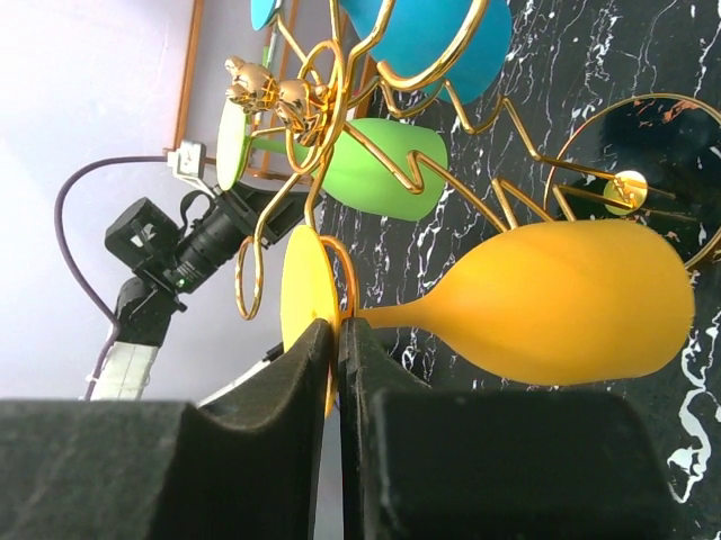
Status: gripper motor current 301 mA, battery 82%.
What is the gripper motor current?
301 mA
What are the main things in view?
Blue, green and orange-yellow stemmed glasses, a gold rack, black gripper jaws, another robot arm, a dark veined surface
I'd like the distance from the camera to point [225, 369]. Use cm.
Approx. 96.7 cm
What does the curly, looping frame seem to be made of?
Shiny gold-coloured metal
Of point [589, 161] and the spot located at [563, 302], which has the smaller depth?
The spot located at [563, 302]
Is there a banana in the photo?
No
